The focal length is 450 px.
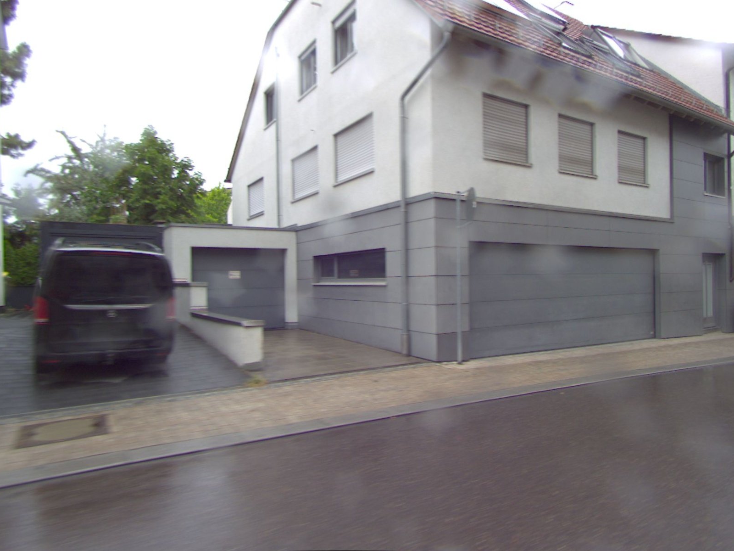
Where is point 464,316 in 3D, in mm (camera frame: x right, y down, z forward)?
(1818, 744, 8612)

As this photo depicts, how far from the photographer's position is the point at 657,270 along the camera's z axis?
12590 millimetres

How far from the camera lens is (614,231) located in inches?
452

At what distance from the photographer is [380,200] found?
9509 millimetres

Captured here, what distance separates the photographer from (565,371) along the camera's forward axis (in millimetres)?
7743

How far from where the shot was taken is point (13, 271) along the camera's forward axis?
48.4 feet

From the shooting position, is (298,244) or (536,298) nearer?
(536,298)

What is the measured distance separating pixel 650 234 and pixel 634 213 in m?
1.04

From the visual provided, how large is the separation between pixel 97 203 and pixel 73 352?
13.4 m

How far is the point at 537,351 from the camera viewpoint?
944 centimetres

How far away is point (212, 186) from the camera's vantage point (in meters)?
37.7

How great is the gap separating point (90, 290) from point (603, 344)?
10521 mm

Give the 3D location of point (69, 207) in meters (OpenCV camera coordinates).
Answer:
(-11.02, -2.43, 16.27)

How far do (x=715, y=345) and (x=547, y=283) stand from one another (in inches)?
181

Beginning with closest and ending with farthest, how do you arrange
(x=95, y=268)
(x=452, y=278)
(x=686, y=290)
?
1. (x=95, y=268)
2. (x=452, y=278)
3. (x=686, y=290)

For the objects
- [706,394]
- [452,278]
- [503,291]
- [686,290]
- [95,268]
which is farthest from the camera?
[706,394]

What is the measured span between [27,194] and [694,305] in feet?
78.7

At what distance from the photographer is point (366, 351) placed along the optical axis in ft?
30.2

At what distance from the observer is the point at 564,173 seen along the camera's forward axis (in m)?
10.5

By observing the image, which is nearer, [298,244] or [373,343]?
[373,343]

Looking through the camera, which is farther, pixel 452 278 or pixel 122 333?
pixel 452 278

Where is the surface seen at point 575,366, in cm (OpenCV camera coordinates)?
(367, 154, 812)

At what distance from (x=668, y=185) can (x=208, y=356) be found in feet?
42.2
